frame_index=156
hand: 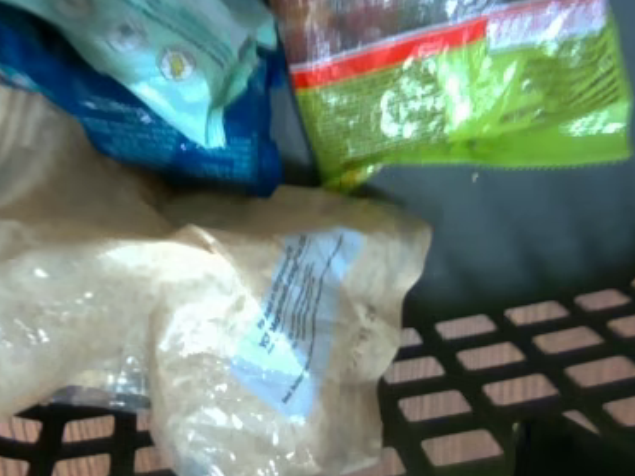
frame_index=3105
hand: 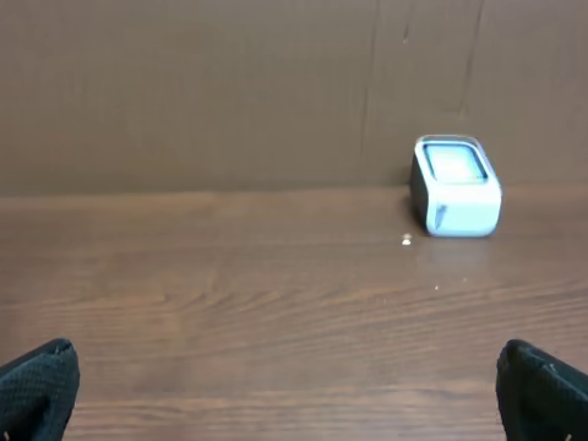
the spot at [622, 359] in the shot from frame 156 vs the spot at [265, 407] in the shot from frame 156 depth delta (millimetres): 65
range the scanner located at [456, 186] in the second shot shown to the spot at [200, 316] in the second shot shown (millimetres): 336
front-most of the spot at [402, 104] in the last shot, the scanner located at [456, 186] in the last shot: scanner located at [456, 186] in the last shot
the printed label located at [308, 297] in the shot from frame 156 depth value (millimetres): 203
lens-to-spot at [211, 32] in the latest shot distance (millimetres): 532
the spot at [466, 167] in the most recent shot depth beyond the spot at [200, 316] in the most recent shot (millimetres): 145
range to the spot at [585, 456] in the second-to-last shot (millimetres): 77
